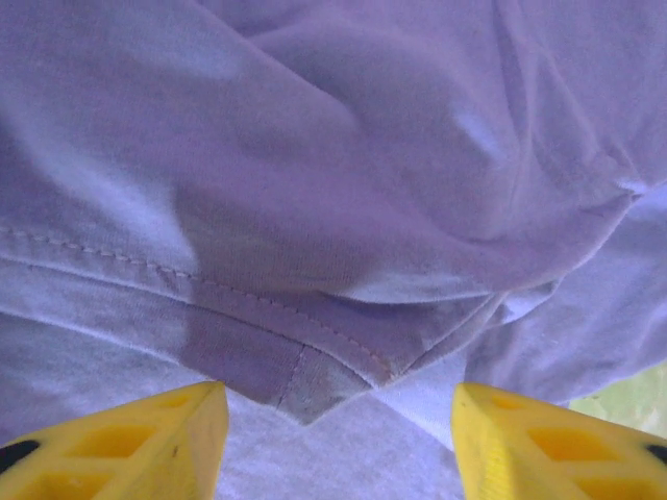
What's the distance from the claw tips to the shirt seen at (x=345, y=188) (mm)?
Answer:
45
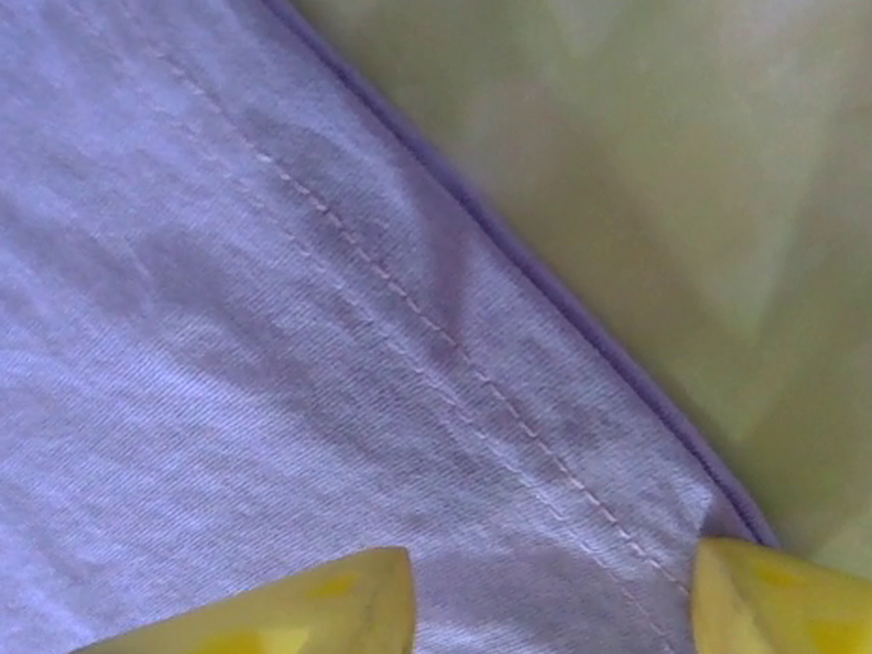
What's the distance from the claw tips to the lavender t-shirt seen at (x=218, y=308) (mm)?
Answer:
58
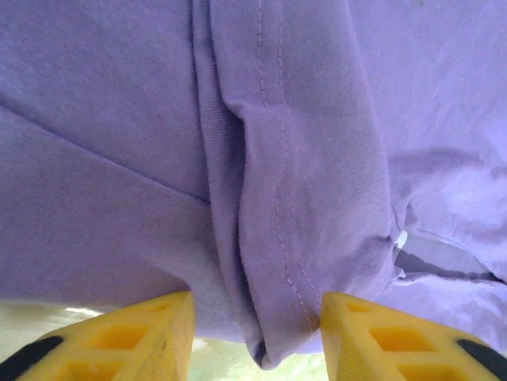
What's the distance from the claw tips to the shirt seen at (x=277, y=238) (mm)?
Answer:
16
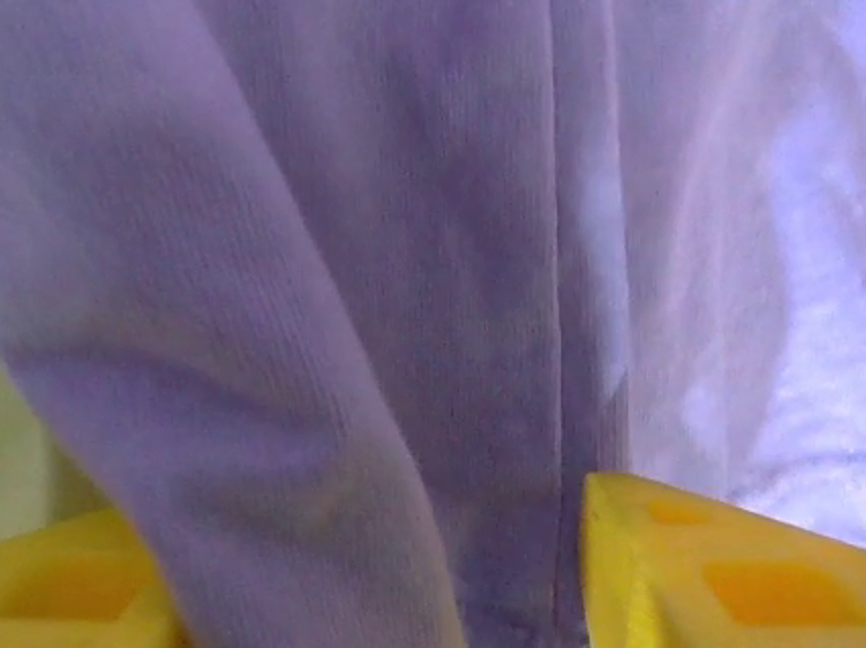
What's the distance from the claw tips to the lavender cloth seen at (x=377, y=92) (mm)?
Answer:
44
